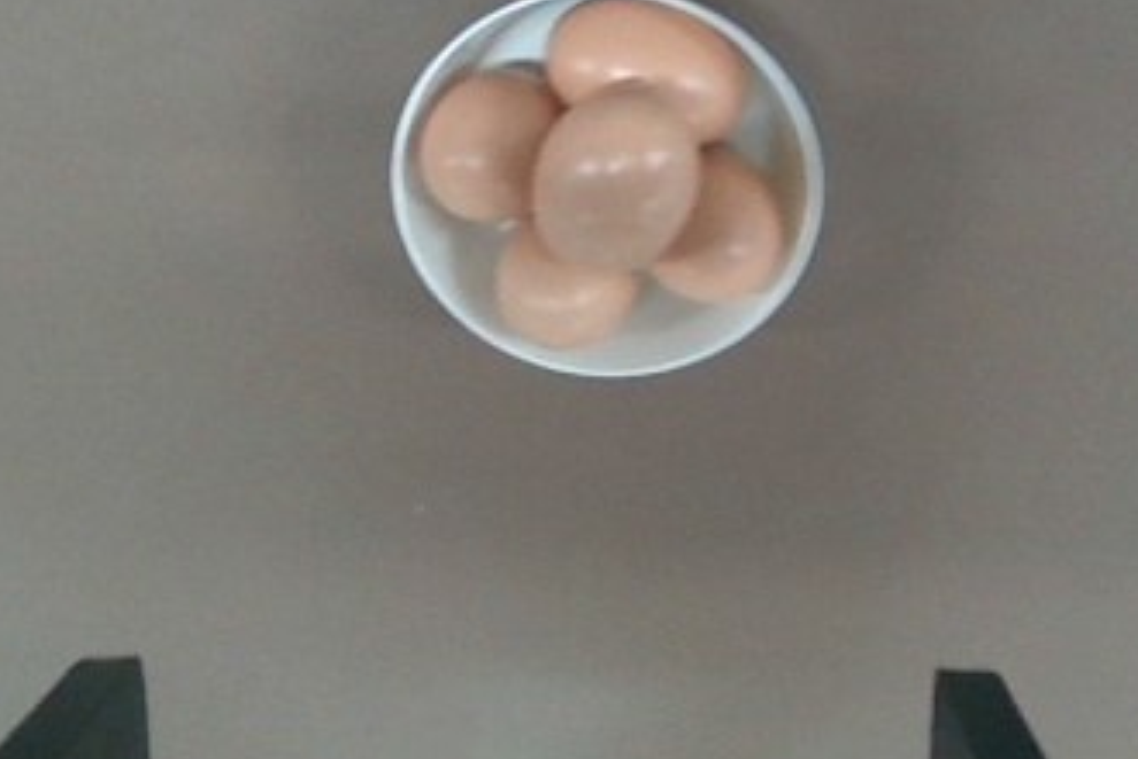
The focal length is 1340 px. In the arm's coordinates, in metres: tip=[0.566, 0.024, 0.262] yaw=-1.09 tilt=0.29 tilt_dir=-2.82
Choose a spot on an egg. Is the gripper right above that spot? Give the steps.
Egg: pixel (619, 36)
Going straight down, the gripper lands at: (627, 126)
Gap right in the picture ≈ -0.002 m
Gap up in the picture ≈ 0.022 m
Picture right, in the arm's axes = (cos(yaw), sin(yaw)) = (cos(-1.09), sin(-1.09)) = (0.462, -0.887)
Picture up, in the arm's axes = (-sin(yaw), cos(yaw)) = (0.887, 0.462)
Move = gap right · picture right + gap up · picture up = -0.002 · (0.462, -0.887) + 0.022 · (0.887, 0.462) = (0.019, 0.012) m
Target = tip + move = (0.566, 0.024) + (0.019, 0.012) = (0.585, 0.036) m
Distance to move = √(0.019² + 0.012²) = 0.022 m
Lined up (within 0.02 m)? 0.022 ≥ 0.02, so no
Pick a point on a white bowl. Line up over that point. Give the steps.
White bowl: pixel (667, 336)
Going straight down, the gripper lands at: (627, 126)
Gap right in the picture ≈ 0.010 m
Gap up in the picture ≈ -0.073 m
Picture right, in the arm's axes = (cos(yaw), sin(yaw)) = (cos(-1.09), sin(-1.09)) = (0.462, -0.887)
Picture up, in the arm's axes = (-sin(yaw), cos(yaw)) = (0.887, 0.462)
Move = gap right · picture right + gap up · picture up = 0.010 · (0.462, -0.887) + (-0.073) · (0.887, 0.462) = (-0.060, -0.043) m
Target = tip + move = (0.566, 0.024) + (-0.060, -0.043) = (0.506, -0.019) m
Distance to move = √((-0.060)² + (-0.043)²) = 0.074 m
Lined up before moving (within 0.02 m)? 0.074 ≥ 0.02, so no
